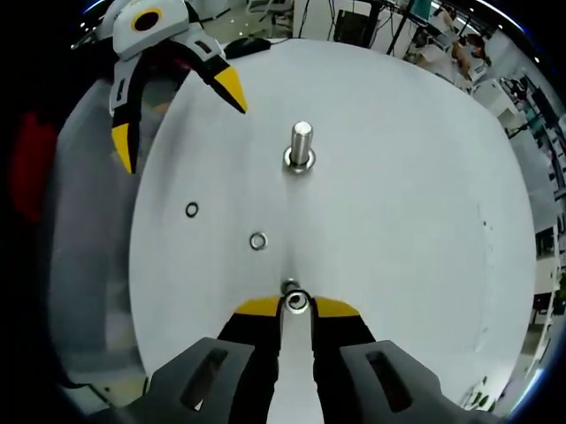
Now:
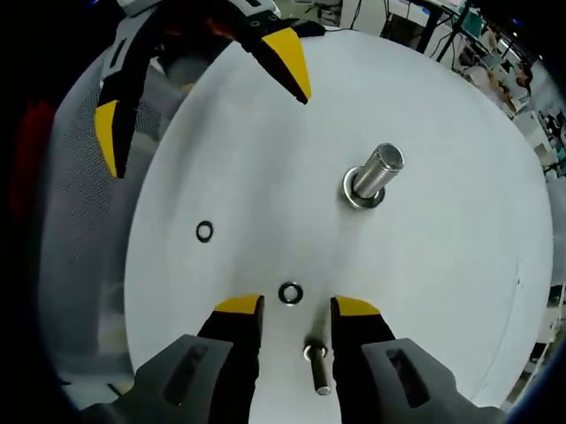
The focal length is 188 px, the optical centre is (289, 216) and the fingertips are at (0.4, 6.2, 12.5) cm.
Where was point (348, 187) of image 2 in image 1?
[287, 160]
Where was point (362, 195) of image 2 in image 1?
[298, 162]
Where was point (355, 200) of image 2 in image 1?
[296, 167]
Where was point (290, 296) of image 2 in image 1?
[258, 242]
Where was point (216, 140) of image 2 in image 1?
[193, 143]
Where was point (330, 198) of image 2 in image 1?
[278, 168]
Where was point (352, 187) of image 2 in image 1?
[290, 159]
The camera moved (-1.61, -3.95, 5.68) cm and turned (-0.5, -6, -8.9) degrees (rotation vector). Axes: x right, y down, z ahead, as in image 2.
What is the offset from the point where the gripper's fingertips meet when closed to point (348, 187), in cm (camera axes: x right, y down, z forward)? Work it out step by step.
Same point in image 1: (287, 160)
Lens distortion: small
With the camera's turn undone = (287, 160) rotated by (0.5, 6, 8.9) degrees = (316, 160)
Disparity in x = 316 - 348 = -32 px
Pixels from centre = 316 - 289 = 27 px
Depth = (focal length * move right - pixels from centre * move ahead) / disparity = (188 * (-1.61) - 27 * 5.68) / (-32) = (-302.68 - 153.36) / (-32) = -456.04 / (-32) = 14.3 cm
Right of the camera: about 4.6 cm
Down from the camera: about -2.3 cm
Offset = (right, down, depth) - fingertips = (4.6, -2.3, 14.3) - (0.4, 6.2, 12.5) = (4.2, -8.5, 1.8) cm
Between the fingers? no
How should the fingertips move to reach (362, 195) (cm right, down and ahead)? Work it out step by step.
Same point in image 1: (298, 162)
Lens distortion: small
With the camera's turn undone = (298, 162) rotated by (0.5, 6, 8.9) degrees = (326, 163)
Disparity in x = 326 - 362 = -36 px
Pixels from centre = 326 - 289 = 37 px
Depth = (focal length * move right - pixels from centre * move ahead) / disparity = (188 * (-1.61) - 37 * 5.68) / (-36) = (-302.68 - 210.16) / (-36) = -512.84 / (-36) = 14.2 cm
Right of the camera: about 5.8 cm
Down from the camera: about -1.7 cm
Offset = (right, down, depth) - fingertips = (5.8, -1.7, 14.2) - (0.4, 6.2, 12.5) = (5.4, -7.9, 1.7) cm
Between the fingers? no
